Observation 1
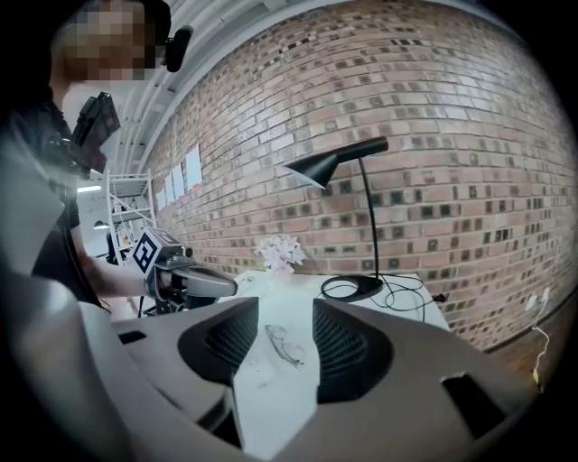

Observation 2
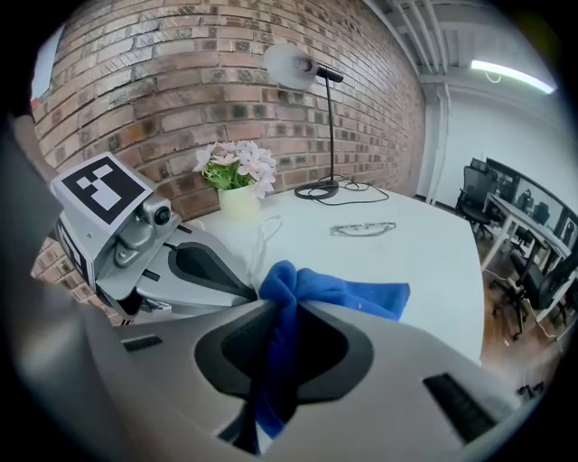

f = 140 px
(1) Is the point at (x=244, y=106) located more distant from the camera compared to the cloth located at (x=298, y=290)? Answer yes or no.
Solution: yes
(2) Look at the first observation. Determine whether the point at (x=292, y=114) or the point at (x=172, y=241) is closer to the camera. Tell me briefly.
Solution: It looks like the point at (x=172, y=241) is nearer.
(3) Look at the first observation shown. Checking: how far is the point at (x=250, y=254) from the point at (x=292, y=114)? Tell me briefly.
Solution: Around 28.2 inches, point to point.
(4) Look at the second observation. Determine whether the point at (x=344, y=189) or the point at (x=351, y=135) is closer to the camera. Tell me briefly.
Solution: Should be the point at (x=344, y=189).
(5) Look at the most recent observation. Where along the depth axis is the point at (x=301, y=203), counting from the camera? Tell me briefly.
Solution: About 15.9 inches from the camera.
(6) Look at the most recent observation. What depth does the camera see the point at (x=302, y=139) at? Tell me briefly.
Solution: The point at (x=302, y=139) sits about 18.7 inches away.
